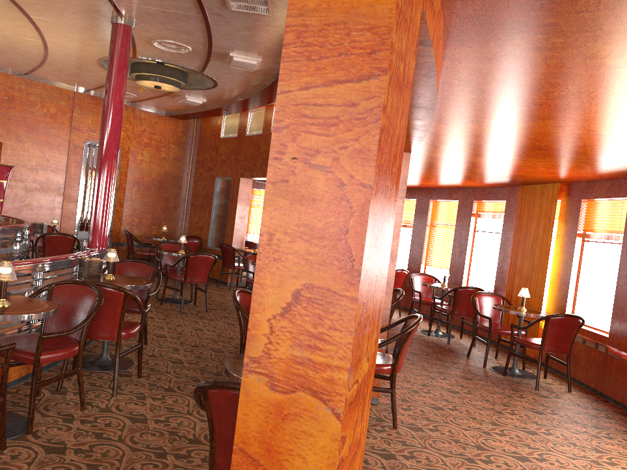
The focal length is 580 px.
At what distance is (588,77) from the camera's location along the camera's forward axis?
274cm

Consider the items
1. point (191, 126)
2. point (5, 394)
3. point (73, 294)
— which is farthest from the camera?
point (191, 126)

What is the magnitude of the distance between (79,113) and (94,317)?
287 inches

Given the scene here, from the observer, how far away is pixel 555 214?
23.9ft

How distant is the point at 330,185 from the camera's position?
135 centimetres

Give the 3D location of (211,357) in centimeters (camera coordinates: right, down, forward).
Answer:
(-97, 117, 550)

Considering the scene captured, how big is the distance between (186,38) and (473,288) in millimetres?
4706

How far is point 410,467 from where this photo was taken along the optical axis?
349 cm

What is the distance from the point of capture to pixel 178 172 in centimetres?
1213

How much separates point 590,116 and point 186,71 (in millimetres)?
6610

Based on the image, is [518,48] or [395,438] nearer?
[518,48]

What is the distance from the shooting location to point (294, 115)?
1.38 metres

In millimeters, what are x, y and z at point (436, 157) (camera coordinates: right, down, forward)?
(1314, -825, 6163)

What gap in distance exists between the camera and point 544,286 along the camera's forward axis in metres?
7.07

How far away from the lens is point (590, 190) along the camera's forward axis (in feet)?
21.4

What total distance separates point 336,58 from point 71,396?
3.49 m

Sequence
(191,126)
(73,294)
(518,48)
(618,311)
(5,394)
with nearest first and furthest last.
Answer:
1. (518,48)
2. (5,394)
3. (73,294)
4. (618,311)
5. (191,126)

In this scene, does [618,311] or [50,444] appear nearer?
[50,444]

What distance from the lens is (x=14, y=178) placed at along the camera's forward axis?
31.4 feet

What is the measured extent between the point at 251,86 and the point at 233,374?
21.1 ft

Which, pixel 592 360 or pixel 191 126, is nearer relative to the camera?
pixel 592 360

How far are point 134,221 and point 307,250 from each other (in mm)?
10668

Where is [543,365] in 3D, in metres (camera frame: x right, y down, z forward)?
(2.80, 1.59, 7.02)
